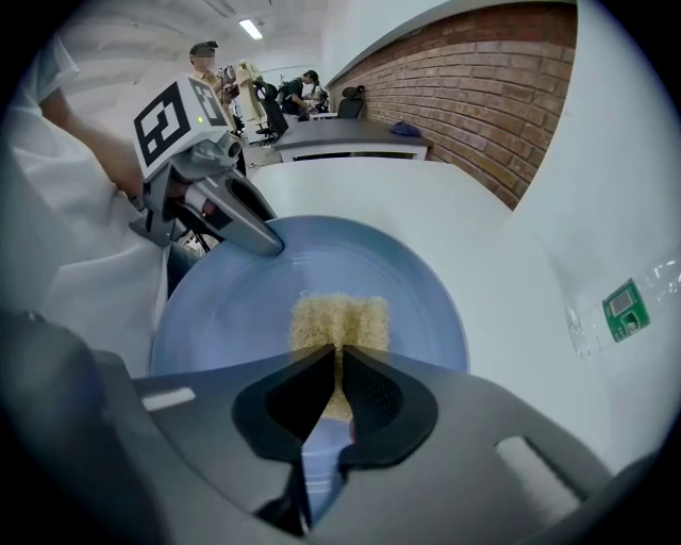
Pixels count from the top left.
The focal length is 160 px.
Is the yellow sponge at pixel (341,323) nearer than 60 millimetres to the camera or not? no
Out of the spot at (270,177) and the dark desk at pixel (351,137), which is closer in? the spot at (270,177)
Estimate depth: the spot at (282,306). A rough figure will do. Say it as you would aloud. one hundred forty-six millimetres
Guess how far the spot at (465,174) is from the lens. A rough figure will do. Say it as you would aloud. three hundred seventy-seven millimetres
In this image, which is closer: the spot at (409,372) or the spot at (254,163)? the spot at (409,372)
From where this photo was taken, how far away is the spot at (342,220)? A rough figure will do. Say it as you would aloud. one hundred sixty-three millimetres
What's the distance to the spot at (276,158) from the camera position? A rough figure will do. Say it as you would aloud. two thousand four hundred thirty-five millimetres
